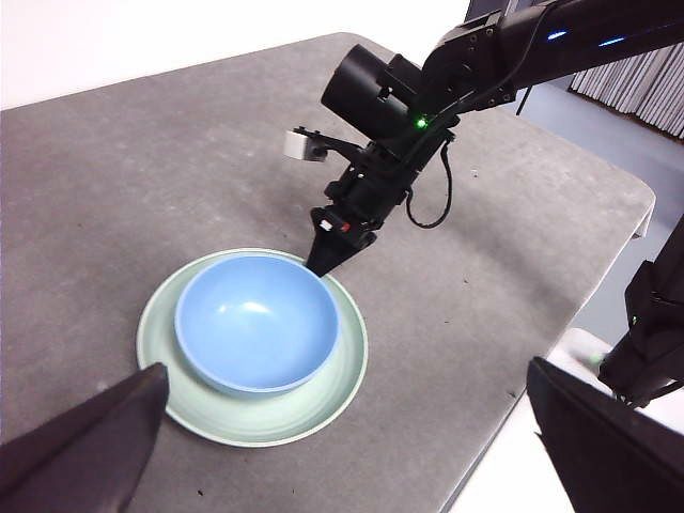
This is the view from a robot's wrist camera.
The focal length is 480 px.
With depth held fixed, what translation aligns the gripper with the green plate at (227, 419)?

Shift 10.7cm to the left and 20.5cm down.

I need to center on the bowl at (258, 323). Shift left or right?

Left!

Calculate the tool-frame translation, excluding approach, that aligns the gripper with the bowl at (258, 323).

It's 9.4cm to the left and 16.1cm down in the gripper's frame.

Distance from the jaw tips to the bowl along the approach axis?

The bowl: 32.7cm.

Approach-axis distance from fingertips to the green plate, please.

23.7cm along the approach axis.

